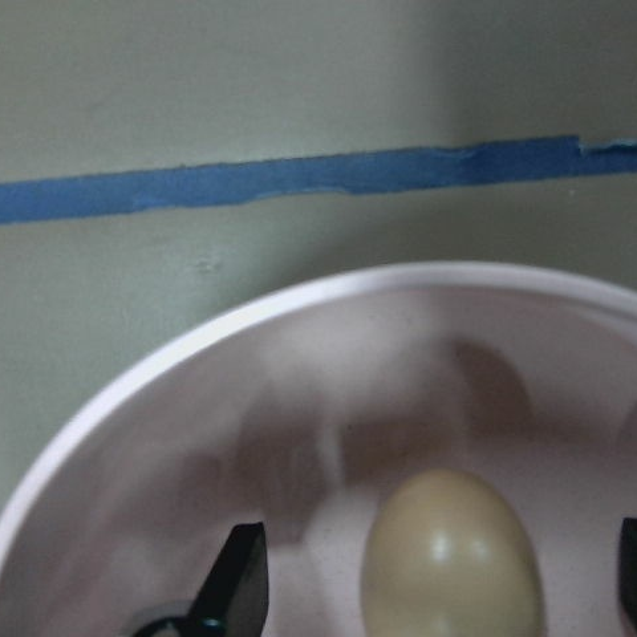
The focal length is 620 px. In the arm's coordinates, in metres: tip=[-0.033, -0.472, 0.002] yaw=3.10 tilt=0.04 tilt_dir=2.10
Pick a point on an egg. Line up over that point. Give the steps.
Egg: at (453, 543)
Where the gripper would land: (438, 541)
Offset right in the image ≈ 0.003 m
Offset up in the image ≈ 0.003 m
Image right, in the arm's axes = (cos(yaw), sin(yaw)) = (cos(3.10), sin(3.10)) = (-0.999, 0.042)
Image up, in the arm's axes = (-sin(yaw), cos(yaw)) = (-0.042, -0.999)
Move = offset right × image right + offset up × image up = 0.003 × (-0.999, 0.042) + 0.003 × (-0.042, -0.999) = (-0.003, -0.003) m
New position = tip + move = (-0.033, -0.472) + (-0.003, -0.003) = (-0.036, -0.475) m
Length of the move = √((-0.003)² + (-0.003)²) = 0.004 m
Lined up before the move (within 0.02 m)? 0.004 < 0.02, so yes
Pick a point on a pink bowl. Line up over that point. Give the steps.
Pink bowl: at (361, 284)
Where the gripper would land: (438, 541)
Offset right in the image ≈ -0.018 m
Offset up in the image ≈ 0.067 m
Image right, in the arm's axes = (cos(yaw), sin(yaw)) = (cos(3.10), sin(3.10)) = (-0.999, 0.042)
Image up, in the arm's axes = (-sin(yaw), cos(yaw)) = (-0.042, -0.999)
Move = offset right × image right + offset up × image up = -0.018 × (-0.999, 0.042) + 0.067 × (-0.042, -0.999) = (0.015, -0.068) m
New position = tip + move = (-0.033, -0.472) + (0.015, -0.068) = (-0.018, -0.540) m
Length of the move = √(0.015² + (-0.068)²) = 0.070 m
Lined up before the move (within 0.02 m)? 0.070 ≥ 0.02, so no
